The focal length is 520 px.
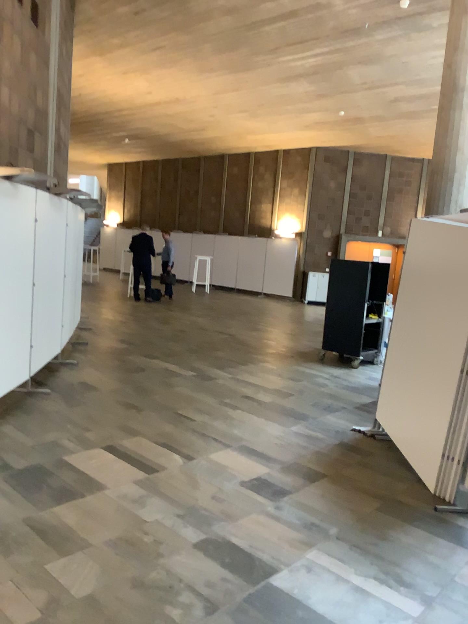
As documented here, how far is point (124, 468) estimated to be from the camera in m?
3.49

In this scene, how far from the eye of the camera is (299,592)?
240cm

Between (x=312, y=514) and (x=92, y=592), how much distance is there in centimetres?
135

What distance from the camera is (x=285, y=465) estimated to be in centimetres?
376

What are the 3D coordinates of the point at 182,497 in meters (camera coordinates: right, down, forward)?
(-0.32, 1.14, 3.16)

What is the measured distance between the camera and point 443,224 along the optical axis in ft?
12.4

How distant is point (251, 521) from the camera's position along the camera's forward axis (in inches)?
116

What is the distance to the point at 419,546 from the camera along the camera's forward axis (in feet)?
9.30

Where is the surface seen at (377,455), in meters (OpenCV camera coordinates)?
(1.13, 1.15, 4.09)

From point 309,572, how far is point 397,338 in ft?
7.33

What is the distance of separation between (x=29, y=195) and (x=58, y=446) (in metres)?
2.28

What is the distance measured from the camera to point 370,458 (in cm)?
403

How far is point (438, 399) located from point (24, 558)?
2640 millimetres

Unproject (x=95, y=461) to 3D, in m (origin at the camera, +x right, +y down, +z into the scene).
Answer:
(-0.96, 1.04, 3.56)

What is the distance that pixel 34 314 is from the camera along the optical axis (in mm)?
4977

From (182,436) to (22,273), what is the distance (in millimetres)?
2020

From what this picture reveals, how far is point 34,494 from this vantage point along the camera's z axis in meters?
3.04

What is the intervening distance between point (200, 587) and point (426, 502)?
1728mm
